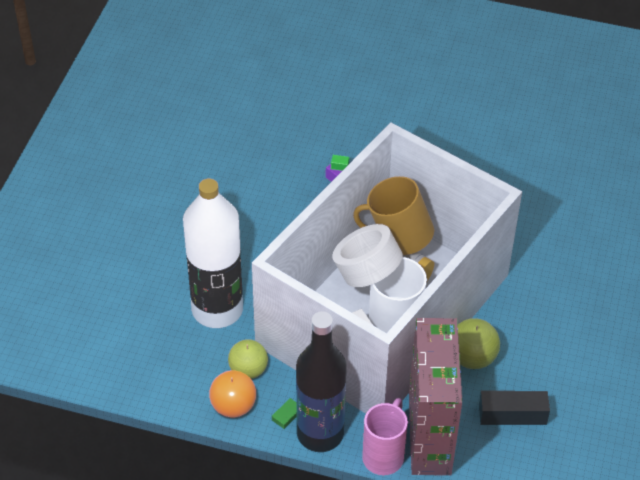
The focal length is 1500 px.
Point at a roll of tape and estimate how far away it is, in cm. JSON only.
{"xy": [367, 255], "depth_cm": 242.4}
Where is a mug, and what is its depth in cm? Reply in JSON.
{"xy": [400, 213], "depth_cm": 247.0}
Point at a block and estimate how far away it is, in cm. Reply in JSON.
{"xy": [285, 414], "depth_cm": 240.2}
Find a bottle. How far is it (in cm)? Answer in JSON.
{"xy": [320, 389], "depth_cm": 223.7}
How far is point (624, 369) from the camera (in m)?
2.48
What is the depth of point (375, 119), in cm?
284.3
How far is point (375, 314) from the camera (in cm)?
248.7
